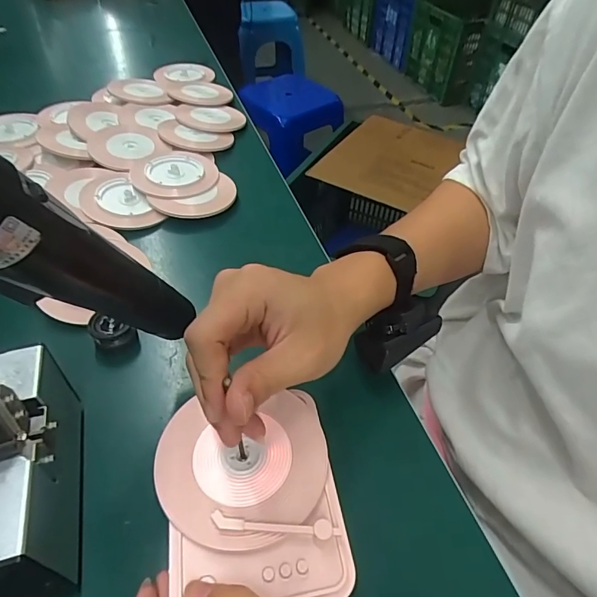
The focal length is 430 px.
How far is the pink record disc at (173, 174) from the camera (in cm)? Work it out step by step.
Edges: (129, 174), (218, 174)
Physical span ≈ 10.9 cm
Span in pixels = 218 − 129 = 89 px
Distance = focal length × physical span / span in pixels = 430 × 10.9 / 89 = 52.7 cm
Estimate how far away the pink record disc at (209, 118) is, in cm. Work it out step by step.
Edges: (175, 117), (246, 120)
Physical span ≈ 10.5 cm
Span in pixels = √((246 − 175)² + (120 − 117)²) = 71 px
Distance = focal length × physical span / span in pixels = 430 × 10.5 / 71 = 63.6 cm
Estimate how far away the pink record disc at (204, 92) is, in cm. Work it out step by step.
Edges: (167, 90), (233, 97)
Physical span ≈ 10.8 cm
Span in pixels = √((233 − 167)² + (97 − 90)²) = 66 px
Distance = focal length × physical span / span in pixels = 430 × 10.8 / 66 = 70.4 cm
